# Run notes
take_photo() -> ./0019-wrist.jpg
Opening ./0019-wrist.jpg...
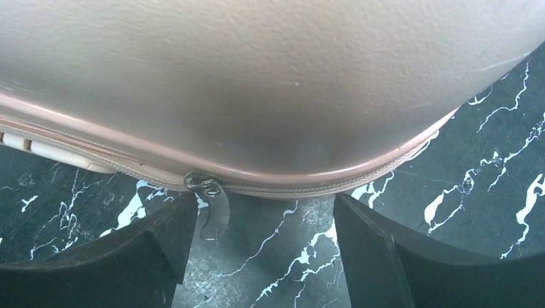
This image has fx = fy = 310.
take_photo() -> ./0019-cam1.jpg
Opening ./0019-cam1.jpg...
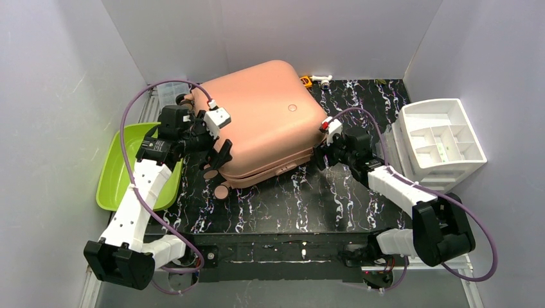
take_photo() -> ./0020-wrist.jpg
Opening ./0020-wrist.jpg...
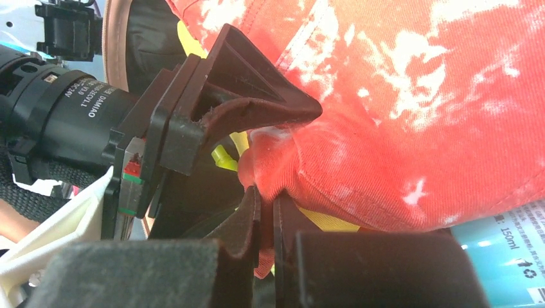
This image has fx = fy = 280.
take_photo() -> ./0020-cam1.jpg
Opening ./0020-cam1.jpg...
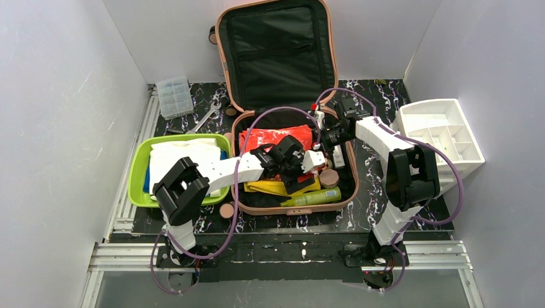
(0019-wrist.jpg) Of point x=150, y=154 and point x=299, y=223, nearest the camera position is point x=150, y=154.
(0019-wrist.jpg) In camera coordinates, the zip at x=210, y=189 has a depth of 12.5 centimetres.
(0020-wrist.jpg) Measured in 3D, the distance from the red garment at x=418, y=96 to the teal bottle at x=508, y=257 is 7.3 centimetres.
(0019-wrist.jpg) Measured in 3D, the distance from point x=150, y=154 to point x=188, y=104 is 3.9 centimetres.
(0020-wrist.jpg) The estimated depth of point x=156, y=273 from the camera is 3.2 centimetres.
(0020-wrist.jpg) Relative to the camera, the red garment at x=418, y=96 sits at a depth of 12.6 centimetres.
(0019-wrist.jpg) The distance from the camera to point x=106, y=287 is 6.6 centimetres.
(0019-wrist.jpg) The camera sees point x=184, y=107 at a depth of 8.5 centimetres.
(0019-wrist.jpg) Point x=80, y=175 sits 24.5 centimetres from the camera.
